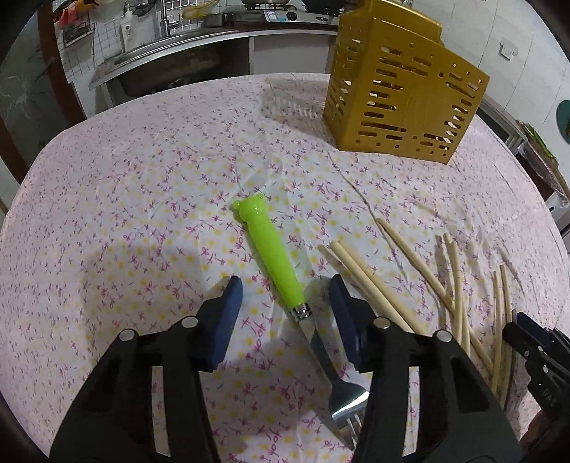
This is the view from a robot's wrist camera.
1. Which half of the picture (right or left) would you mask so that the part of the pink speckled cloth at (121, 230) stays visible? Answer in JSON.
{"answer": "right"}
2. Which way, right or left, is the correct direction to pan the camera to centre the yellow slotted holder at (402, 95)? Answer in JSON.
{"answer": "right"}
